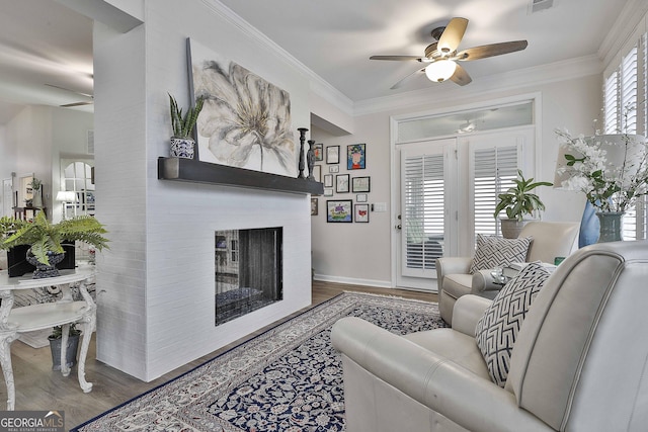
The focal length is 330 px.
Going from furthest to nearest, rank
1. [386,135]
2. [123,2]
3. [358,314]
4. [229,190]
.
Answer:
[386,135], [358,314], [229,190], [123,2]

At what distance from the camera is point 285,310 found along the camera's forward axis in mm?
3404

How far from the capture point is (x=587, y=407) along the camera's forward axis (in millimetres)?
687

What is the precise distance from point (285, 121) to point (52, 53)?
97.1 inches

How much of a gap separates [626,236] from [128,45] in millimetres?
3940

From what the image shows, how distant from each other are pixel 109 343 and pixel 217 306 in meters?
0.75

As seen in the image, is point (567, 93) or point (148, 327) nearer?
point (148, 327)

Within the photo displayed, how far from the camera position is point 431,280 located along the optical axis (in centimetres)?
447

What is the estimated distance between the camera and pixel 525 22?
114 inches

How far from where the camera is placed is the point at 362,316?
334 centimetres

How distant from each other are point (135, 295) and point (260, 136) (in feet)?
5.36

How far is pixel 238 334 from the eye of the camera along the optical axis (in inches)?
111

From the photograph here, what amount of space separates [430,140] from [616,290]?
4.06 meters

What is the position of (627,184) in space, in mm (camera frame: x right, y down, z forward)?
(1391, -144, 1529)

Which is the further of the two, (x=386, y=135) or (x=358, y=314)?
(x=386, y=135)

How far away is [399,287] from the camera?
15.4ft

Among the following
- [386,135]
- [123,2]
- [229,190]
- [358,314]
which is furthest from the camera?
[386,135]

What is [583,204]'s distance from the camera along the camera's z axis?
360 centimetres

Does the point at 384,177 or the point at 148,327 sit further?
the point at 384,177

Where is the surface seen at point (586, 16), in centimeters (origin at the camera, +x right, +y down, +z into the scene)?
(220, -167, 279)

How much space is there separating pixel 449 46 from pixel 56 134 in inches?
246

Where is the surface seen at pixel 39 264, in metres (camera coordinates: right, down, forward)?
(-1.60, 0.27, 1.87)

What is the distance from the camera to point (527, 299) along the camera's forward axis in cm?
106
